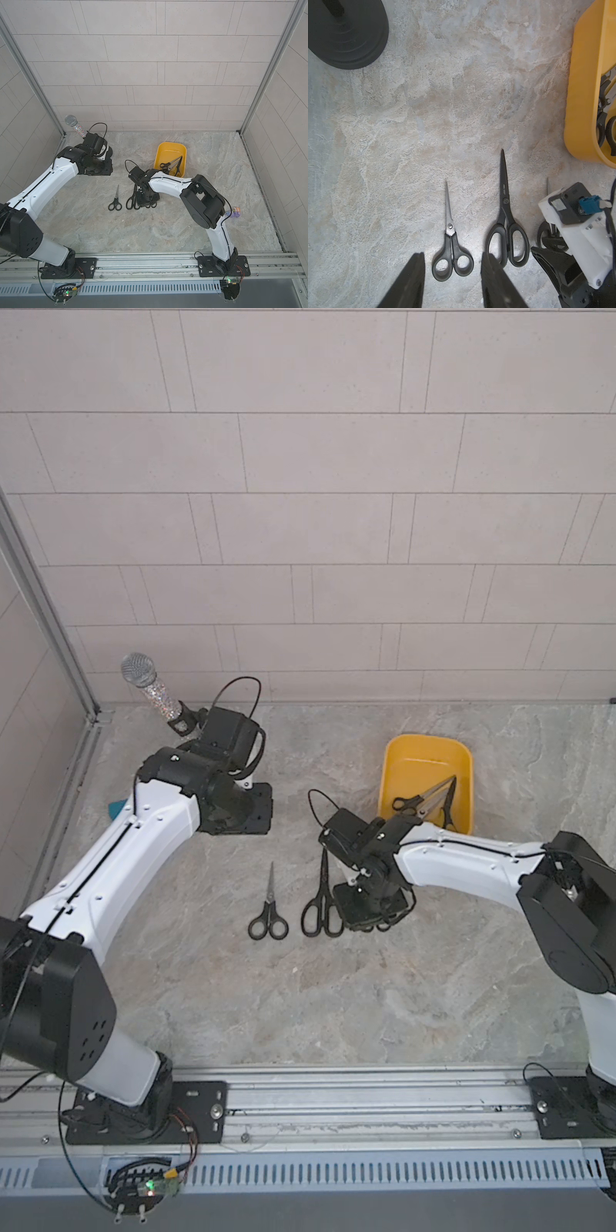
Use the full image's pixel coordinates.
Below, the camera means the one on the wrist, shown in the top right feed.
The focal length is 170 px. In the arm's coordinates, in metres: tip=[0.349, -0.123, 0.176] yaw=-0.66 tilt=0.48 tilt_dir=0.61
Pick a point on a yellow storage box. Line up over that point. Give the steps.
Yellow storage box: pixel (579, 106)
Where the gripper would land: (440, 193)
Offset right in the picture ≈ 0.192 m
Offset up in the picture ≈ 0.115 m
Picture right, in the arm's axes = (cos(yaw), sin(yaw)) = (cos(-0.66), sin(-0.66)) = (0.790, -0.613)
Picture up, in the arm's axes = (-sin(yaw), cos(yaw)) = (0.613, 0.790)
Move = offset right × picture right + offset up × picture up = 0.192 × (0.790, -0.613) + 0.115 × (0.613, 0.790) = (0.222, -0.027) m
Goal = tip + move = (0.349, -0.123) + (0.222, -0.027) = (0.571, -0.150) m
Length of the move = √(0.222² + (-0.027)²) = 0.224 m
Lined up to begin with (within 0.02 m)? 0.224 ≥ 0.02, so no
